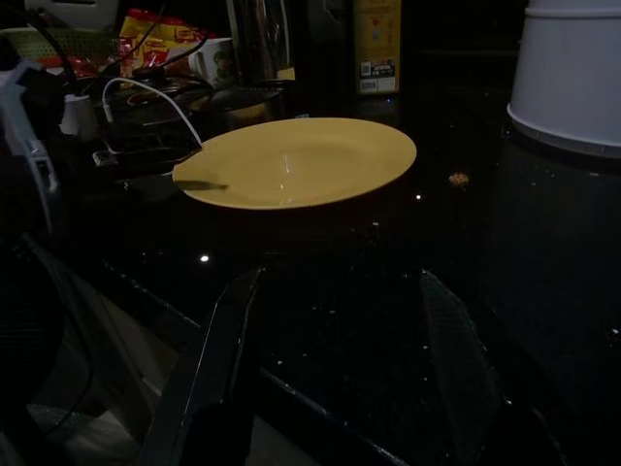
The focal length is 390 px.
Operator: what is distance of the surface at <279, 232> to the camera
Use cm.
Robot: about 26.8 cm
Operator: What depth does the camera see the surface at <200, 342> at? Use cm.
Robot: about 7.7 cm
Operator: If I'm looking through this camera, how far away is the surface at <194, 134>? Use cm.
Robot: about 40.9 cm
